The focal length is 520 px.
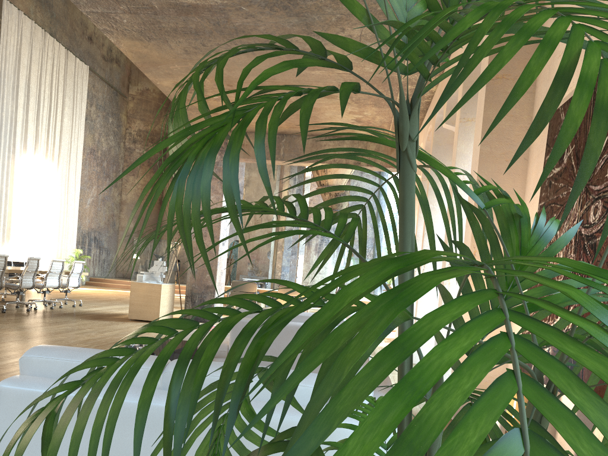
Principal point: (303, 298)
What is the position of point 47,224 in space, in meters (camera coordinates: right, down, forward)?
(-9.27, -2.69, 18.88)

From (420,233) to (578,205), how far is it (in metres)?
5.32

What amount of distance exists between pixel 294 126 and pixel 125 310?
18.4ft

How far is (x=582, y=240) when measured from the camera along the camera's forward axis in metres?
2.82

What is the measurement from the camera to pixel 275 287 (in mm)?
16613

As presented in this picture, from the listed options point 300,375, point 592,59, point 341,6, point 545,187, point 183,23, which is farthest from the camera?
point 183,23

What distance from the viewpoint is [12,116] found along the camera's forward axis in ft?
53.9

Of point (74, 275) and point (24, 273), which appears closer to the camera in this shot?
point (24, 273)

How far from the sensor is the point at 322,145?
401 inches

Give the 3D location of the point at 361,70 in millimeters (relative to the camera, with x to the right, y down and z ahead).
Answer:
(765, -3008, 6896)

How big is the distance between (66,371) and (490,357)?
1.79 m

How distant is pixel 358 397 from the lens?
0.30m

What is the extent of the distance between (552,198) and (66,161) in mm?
19970

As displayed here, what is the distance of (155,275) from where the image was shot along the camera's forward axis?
942 inches

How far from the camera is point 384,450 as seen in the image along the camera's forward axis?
1.60 m

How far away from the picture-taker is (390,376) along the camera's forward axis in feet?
20.1

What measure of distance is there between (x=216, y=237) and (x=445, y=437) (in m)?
9.79

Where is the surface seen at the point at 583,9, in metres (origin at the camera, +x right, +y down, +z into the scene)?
(0.23, -0.24, 0.43)

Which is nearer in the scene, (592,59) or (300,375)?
(300,375)

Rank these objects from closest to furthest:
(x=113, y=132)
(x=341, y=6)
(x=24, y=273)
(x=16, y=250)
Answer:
(x=341, y=6), (x=24, y=273), (x=16, y=250), (x=113, y=132)

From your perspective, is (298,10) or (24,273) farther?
(24,273)

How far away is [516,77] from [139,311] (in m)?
7.57

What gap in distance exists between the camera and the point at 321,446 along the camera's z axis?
1.62 m
